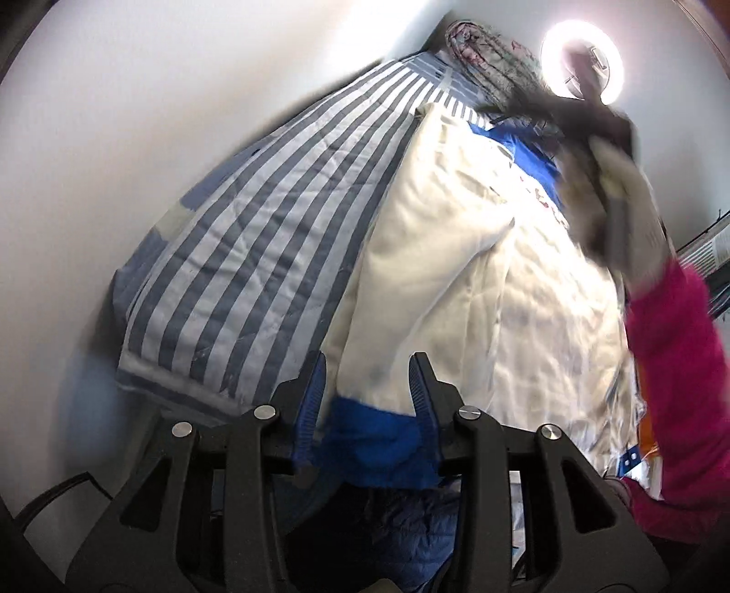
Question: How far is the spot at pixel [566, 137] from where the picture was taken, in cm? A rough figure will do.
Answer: 19 cm.

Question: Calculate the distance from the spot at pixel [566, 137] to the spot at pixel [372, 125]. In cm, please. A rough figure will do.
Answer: 26 cm.

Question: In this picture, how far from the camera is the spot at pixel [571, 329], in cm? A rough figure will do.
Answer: 32 cm.

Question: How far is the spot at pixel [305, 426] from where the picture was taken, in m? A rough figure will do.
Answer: 0.08 m.

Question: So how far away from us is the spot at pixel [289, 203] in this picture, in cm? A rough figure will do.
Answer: 24 cm.

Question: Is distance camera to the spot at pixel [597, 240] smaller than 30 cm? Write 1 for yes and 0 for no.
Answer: 1

